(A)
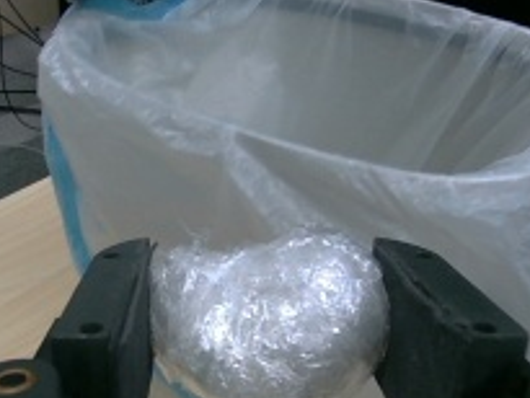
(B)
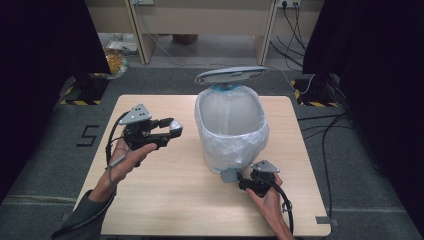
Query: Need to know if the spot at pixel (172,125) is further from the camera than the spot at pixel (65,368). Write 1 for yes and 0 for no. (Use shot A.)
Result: 1
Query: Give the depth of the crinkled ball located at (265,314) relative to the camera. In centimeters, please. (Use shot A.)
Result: ~8.6 cm.
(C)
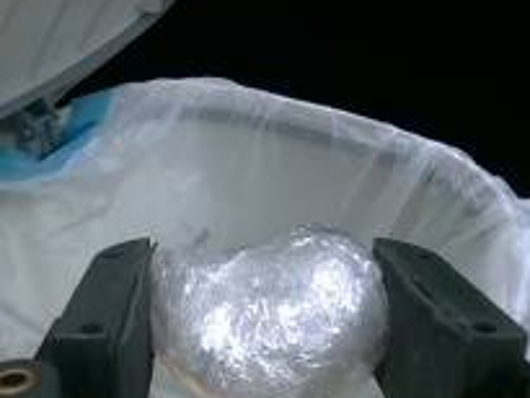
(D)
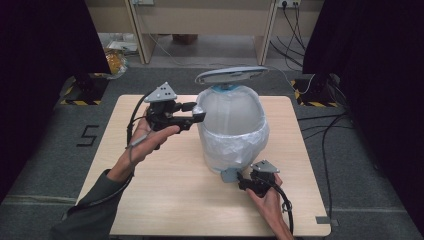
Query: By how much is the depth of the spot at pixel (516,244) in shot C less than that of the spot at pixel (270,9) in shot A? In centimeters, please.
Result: 12.5 cm.
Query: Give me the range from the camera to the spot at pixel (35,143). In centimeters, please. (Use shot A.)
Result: ~177.1 cm.
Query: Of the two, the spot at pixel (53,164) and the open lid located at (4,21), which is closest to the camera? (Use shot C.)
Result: The open lid located at (4,21).
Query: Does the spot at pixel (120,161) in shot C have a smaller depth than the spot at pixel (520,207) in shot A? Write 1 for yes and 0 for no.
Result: 0
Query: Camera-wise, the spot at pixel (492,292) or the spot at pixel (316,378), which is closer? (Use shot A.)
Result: The spot at pixel (316,378).
